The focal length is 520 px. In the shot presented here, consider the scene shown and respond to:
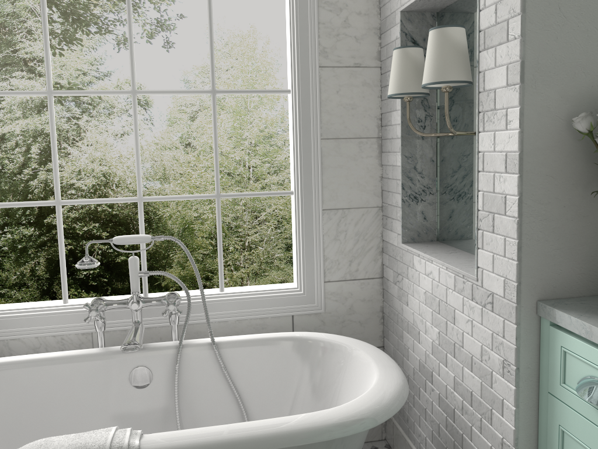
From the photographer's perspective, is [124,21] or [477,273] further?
[124,21]

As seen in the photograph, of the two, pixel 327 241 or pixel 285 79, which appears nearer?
pixel 327 241

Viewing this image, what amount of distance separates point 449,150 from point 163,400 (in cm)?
172

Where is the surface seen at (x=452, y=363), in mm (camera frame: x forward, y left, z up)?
(2035, -605, -631)

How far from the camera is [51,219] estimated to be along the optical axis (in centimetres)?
726

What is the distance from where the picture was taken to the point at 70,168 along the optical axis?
7244 mm

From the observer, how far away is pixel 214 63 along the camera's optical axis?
2564 mm

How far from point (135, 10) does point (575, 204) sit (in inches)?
274

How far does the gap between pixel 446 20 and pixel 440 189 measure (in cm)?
77

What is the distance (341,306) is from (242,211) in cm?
510

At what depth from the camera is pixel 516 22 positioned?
1532 millimetres

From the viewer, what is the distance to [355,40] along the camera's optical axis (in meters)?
2.65

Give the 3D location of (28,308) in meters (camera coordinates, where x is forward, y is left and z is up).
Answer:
(2.49, 1.30, -0.51)

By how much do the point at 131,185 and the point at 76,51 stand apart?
1.97 metres

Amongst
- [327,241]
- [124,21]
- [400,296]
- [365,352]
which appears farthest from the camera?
[124,21]

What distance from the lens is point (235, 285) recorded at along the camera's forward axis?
783 centimetres

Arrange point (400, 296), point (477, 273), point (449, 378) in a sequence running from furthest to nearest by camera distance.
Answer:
point (400, 296) > point (449, 378) > point (477, 273)

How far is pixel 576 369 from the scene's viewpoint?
1.46m

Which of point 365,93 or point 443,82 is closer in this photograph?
point 443,82

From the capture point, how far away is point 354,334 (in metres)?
2.80

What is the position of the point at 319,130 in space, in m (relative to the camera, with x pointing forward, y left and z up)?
(2.65, -0.11, 0.37)

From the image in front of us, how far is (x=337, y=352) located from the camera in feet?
7.66

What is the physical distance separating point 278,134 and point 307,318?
5259mm
